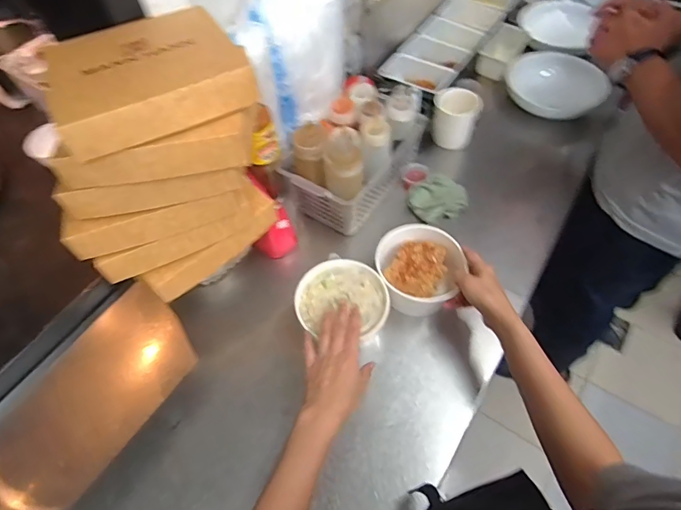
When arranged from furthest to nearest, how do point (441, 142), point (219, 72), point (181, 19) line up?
point (441, 142)
point (181, 19)
point (219, 72)

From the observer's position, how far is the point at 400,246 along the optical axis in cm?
69.5

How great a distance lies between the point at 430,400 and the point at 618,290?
2.256 feet

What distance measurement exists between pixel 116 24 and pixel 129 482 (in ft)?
1.985

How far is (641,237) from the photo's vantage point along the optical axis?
2.569 ft

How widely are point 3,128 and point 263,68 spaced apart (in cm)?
66.2

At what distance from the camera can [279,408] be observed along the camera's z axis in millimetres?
607

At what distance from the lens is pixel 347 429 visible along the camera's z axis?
600 mm

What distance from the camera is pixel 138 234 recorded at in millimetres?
533

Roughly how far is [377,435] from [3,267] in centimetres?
70.8

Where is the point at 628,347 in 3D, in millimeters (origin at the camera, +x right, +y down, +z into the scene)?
(1056, 343, 1578)

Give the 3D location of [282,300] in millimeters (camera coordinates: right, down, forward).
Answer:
(-108, 86, 792)

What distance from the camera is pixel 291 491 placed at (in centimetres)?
41.2

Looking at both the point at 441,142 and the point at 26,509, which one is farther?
the point at 441,142

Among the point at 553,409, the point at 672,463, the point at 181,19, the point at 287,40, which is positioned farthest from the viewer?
the point at 672,463

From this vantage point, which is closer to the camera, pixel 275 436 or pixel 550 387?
pixel 550 387

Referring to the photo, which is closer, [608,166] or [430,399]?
[430,399]

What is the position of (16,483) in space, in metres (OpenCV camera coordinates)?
(-0.444, 0.314, 0.570)

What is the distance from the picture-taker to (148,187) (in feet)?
1.619

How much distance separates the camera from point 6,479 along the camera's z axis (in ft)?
1.881

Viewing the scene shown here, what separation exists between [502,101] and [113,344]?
96.1 cm

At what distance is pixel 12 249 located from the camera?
0.770 m

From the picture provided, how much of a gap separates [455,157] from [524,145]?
24.4 cm
